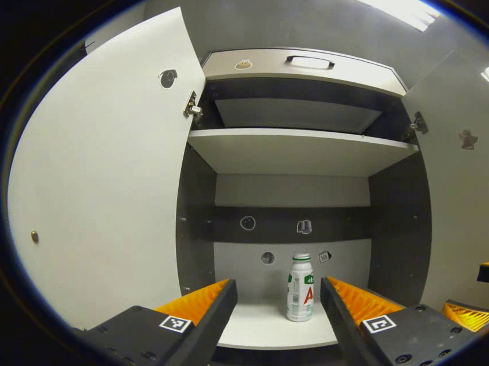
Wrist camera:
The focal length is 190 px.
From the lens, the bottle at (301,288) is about 0.311 metres away.
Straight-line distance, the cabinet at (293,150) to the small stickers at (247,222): 0.262 metres.
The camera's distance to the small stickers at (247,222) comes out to 0.506 metres.
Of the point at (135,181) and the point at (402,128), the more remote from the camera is the point at (402,128).
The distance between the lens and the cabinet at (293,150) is 0.368 metres.
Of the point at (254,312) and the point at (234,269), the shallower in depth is the point at (254,312).
